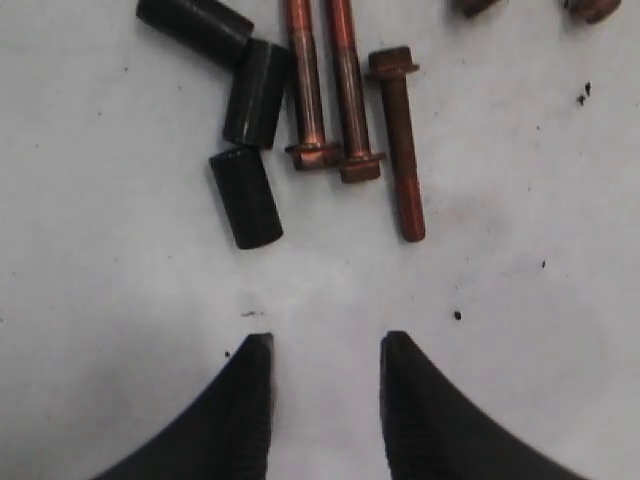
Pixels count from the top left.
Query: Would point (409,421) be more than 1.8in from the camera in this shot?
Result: yes
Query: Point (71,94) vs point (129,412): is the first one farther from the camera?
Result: no
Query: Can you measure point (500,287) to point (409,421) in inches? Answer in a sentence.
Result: The segment joining point (500,287) and point (409,421) has a length of 6.3in.
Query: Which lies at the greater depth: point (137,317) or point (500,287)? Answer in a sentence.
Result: Between point (137,317) and point (500,287), the greater distance from the camera belongs to point (500,287).
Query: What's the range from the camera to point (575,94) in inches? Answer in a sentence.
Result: The camera's distance to point (575,94) comes out to 8.7in.
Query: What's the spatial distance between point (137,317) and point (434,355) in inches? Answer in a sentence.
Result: The 3D distance between point (137,317) and point (434,355) comes to 5.3in.
